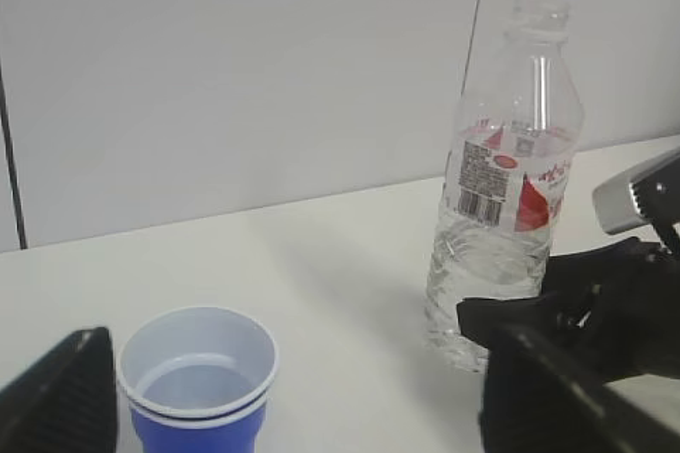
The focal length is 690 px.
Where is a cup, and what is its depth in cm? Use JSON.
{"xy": [195, 373], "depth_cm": 36.0}
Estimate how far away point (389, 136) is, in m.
0.646
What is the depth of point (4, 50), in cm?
47.8
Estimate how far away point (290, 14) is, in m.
0.553
